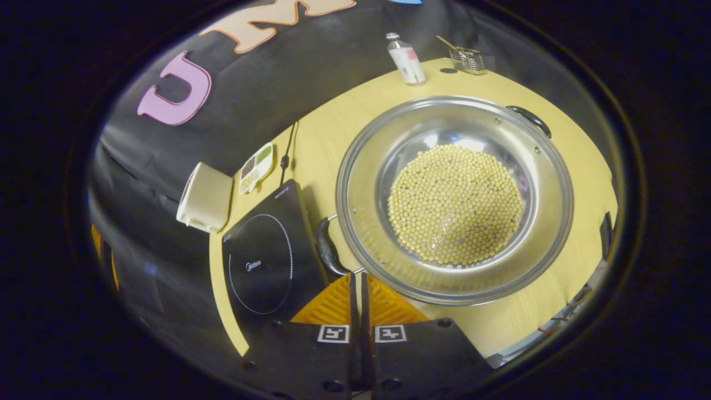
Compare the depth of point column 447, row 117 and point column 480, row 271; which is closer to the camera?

Point column 480, row 271

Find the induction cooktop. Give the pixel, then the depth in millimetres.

column 266, row 264, 243 millimetres

